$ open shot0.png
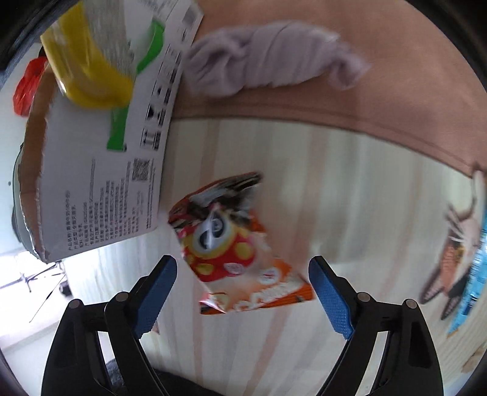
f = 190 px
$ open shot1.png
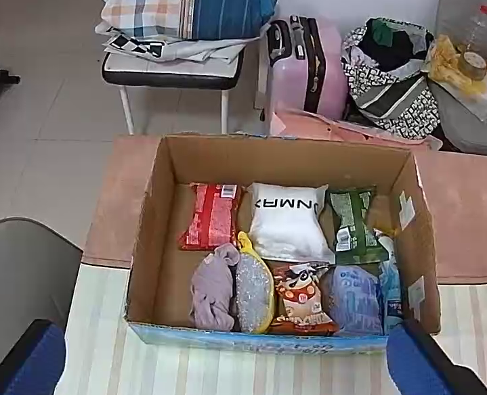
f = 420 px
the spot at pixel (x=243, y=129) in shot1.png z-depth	165.8 cm.
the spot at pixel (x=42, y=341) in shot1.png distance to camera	9.7 cm.
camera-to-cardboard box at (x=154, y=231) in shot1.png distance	51.3 cm.
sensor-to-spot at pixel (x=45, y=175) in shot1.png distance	153.3 cm.
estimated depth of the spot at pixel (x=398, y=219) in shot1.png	56.4 cm.
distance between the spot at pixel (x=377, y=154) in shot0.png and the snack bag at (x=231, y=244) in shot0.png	12.8 cm.
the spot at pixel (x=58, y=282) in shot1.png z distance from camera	56.1 cm.
